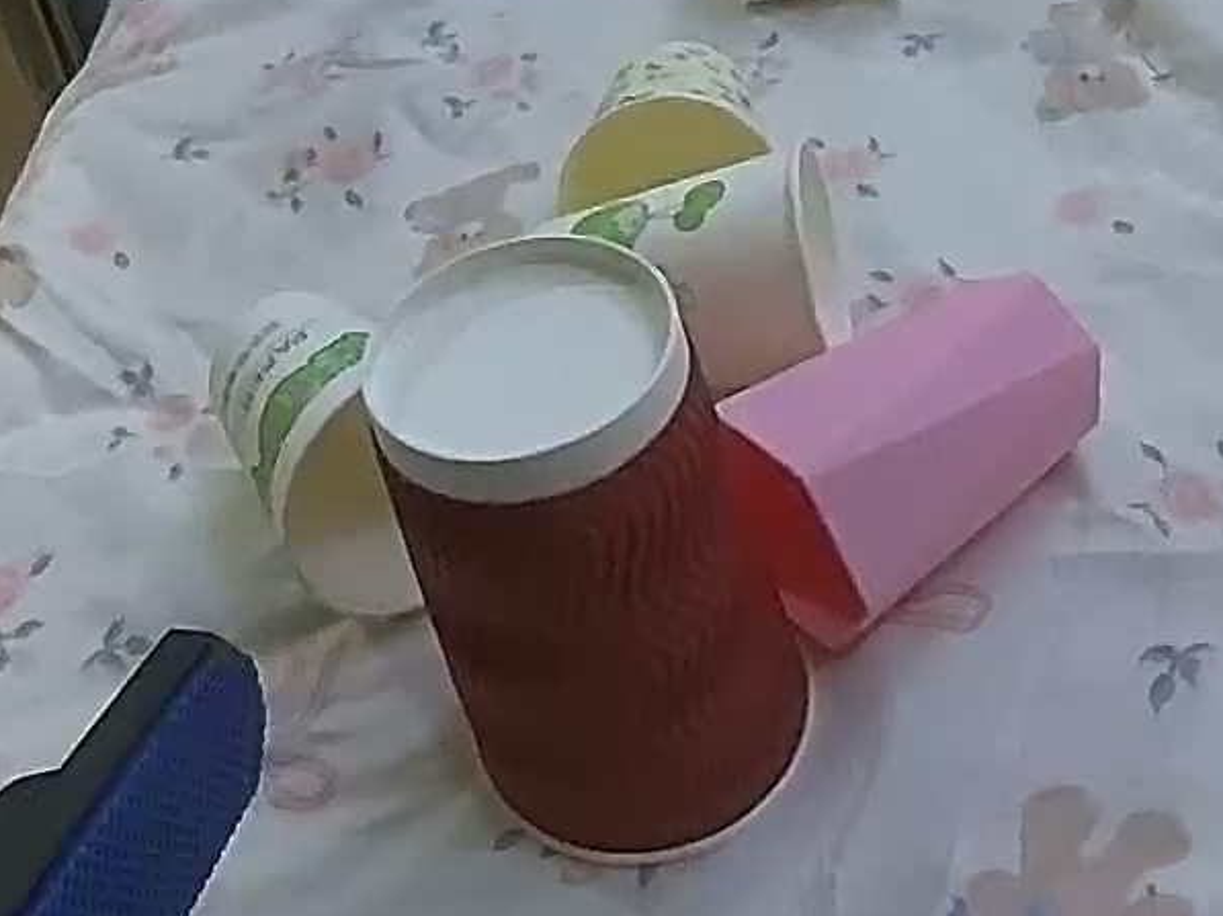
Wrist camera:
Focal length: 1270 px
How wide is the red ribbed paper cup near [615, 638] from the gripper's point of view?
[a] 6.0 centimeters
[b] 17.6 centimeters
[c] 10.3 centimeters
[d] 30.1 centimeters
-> a
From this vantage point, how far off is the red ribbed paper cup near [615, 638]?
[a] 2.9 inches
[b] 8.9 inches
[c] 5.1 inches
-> b
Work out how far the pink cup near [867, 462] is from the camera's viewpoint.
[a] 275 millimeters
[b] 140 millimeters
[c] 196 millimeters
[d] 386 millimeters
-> a
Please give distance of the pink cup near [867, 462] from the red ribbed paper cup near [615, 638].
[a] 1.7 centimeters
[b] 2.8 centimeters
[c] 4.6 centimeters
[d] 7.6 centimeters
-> d
